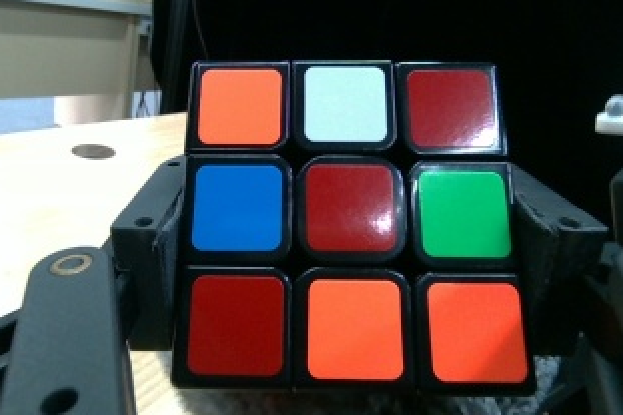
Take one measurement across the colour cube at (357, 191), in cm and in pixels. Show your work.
True span ≈ 6.1 cm
Opposite edges: (352, 387), (361, 62)
Apparent span = √((361 − 352)² + (387 − 62)²) = 325 px
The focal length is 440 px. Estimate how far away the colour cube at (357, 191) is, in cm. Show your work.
Distance = focal length × true span ÷ apparent span = 440 × 6.1 ÷ 325 = 8.3 cm
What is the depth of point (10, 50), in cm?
152.1
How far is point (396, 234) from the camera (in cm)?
8.0
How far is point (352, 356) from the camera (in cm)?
7.5
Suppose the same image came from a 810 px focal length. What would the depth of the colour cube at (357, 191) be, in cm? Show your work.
Distance = focal length × true span ÷ apparent span = 810 × 6.1 ÷ 325 = 15.2 cm
